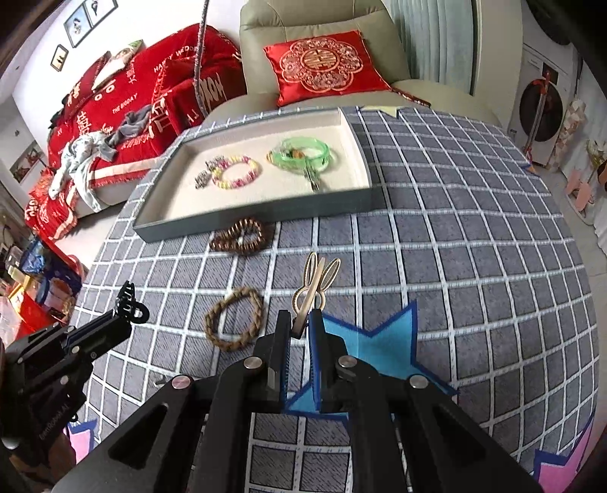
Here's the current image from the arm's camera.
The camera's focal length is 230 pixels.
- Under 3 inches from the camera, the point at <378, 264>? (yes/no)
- No.
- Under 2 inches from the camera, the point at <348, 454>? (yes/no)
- No.
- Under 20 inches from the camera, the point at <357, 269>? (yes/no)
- Yes.
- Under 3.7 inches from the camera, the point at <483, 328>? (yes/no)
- No.
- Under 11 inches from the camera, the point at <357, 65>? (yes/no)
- No.
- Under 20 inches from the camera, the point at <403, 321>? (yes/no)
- Yes.
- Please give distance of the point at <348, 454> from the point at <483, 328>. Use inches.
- 5.9 inches.
